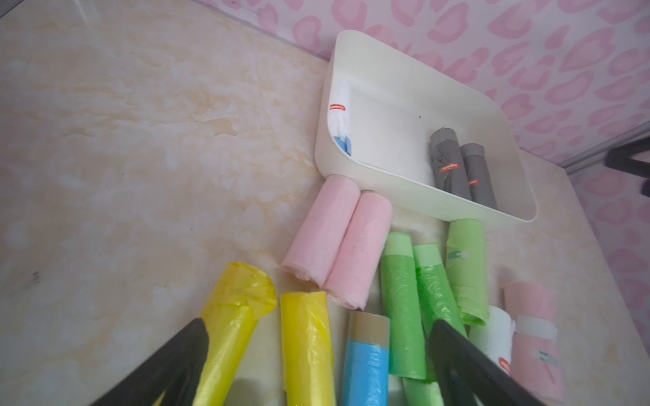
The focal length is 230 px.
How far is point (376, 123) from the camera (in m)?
0.415
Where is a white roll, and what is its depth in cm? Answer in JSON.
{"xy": [491, 337], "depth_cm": 27.7}
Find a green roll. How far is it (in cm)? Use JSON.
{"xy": [407, 365], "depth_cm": 22.8}
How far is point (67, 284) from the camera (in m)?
0.196
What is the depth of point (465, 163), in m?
0.397
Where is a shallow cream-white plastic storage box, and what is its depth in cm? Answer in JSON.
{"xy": [407, 100], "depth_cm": 46.3}
